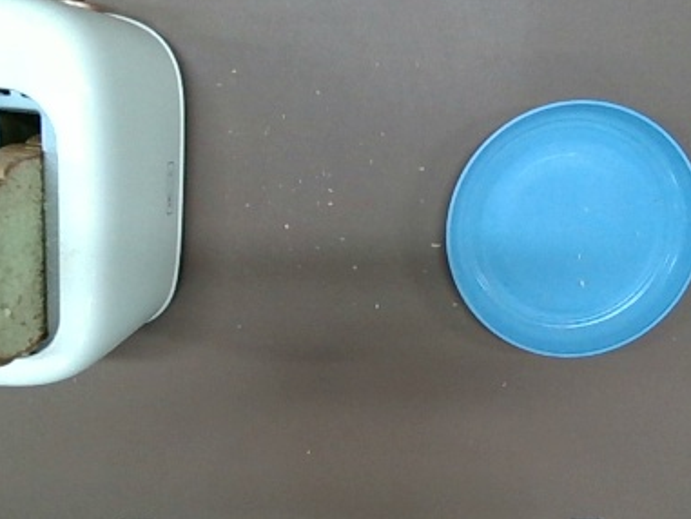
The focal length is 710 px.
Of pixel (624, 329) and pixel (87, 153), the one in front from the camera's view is pixel (87, 153).
